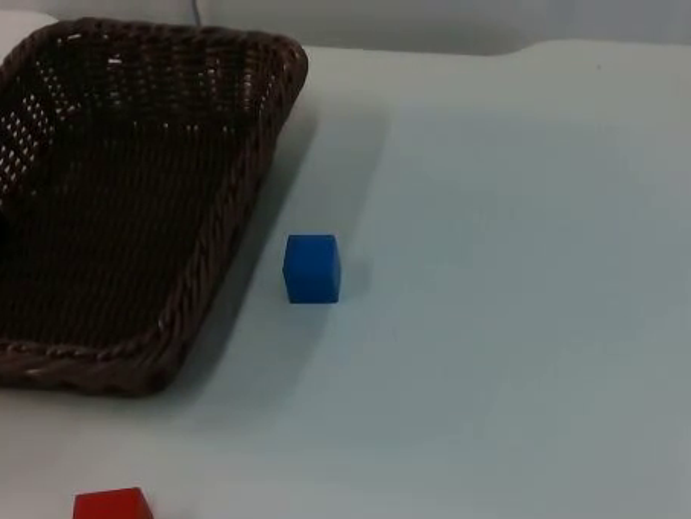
0.08m: is the small blue block wider than that? Write 1 for yes and 0 for no. 0
How far does the basket lie from the point of view of this shot in m? The basket sits about 0.600m away.
How far into the scene is the small blue block, counting from the camera in m? Maybe 0.527m.
